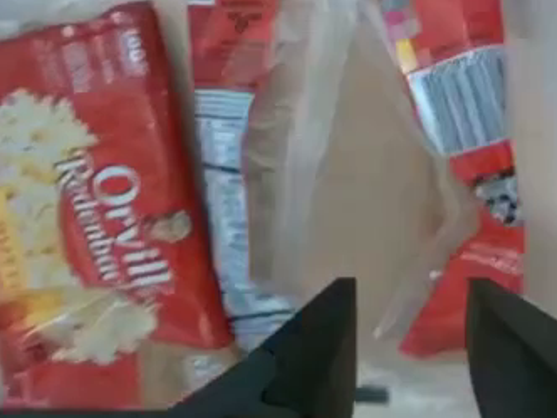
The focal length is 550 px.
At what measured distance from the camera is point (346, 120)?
7.82 inches

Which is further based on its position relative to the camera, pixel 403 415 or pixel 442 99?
pixel 403 415

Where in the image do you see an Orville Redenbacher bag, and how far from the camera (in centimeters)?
[72, 224], 21.9 centimeters

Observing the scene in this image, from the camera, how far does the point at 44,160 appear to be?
0.218 m

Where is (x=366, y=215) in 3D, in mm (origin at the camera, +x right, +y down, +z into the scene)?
(34, 3, 203)

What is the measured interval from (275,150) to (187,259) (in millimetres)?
53

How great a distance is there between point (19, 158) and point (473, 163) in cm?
16.9

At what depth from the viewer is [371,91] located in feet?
0.634

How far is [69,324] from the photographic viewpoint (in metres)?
0.229

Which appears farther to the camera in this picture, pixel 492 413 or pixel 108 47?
pixel 108 47

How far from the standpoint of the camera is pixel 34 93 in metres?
0.216

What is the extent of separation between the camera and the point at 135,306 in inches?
8.63

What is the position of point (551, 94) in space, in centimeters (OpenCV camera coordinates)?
(9.4, -4.0, 17.6)

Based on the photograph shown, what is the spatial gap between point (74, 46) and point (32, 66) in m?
0.019

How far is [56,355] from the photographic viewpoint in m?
0.232

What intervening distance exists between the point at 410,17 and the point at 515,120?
52 millimetres

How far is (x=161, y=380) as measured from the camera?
8.78 inches

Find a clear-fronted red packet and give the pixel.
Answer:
[373, 125]

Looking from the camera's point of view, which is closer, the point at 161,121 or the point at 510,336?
the point at 510,336
